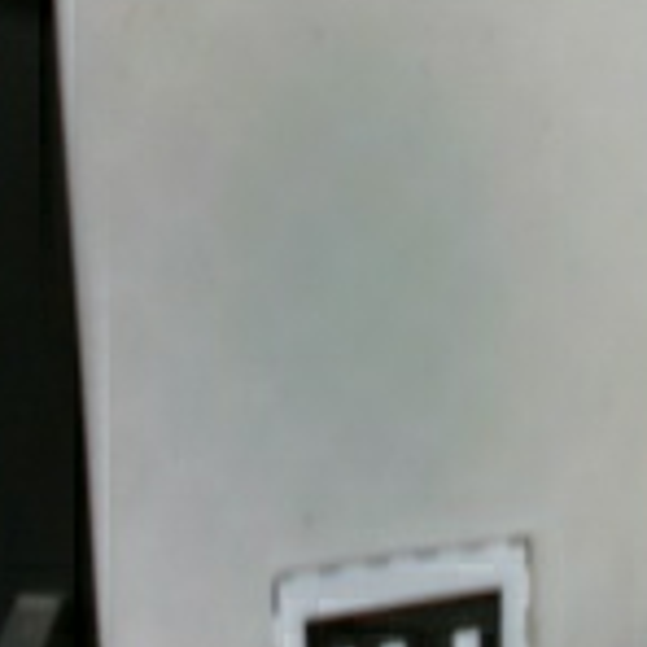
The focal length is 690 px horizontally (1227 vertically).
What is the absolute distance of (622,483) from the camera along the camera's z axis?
6.3 cm

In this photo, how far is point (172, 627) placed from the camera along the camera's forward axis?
2.43 inches

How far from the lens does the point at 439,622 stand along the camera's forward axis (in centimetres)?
6.3

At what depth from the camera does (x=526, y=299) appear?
0.200 ft

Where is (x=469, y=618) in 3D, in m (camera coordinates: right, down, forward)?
(0.013, 0.015, 0.063)

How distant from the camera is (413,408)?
2.40 inches

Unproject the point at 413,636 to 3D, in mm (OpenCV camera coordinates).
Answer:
(8, 16, 62)

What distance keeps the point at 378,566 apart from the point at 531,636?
0.049ft

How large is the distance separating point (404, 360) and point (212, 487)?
0.059 ft

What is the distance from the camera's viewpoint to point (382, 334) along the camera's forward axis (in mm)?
60

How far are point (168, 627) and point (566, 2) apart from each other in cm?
4.6

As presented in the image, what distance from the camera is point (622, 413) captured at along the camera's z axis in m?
0.063

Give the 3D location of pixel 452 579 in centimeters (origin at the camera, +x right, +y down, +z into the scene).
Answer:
(1.2, 1.3, 6.2)

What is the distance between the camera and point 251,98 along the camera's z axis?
5.8 centimetres

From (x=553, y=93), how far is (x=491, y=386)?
0.051 feet

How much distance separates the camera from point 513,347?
61mm

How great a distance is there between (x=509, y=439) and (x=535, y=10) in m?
0.022
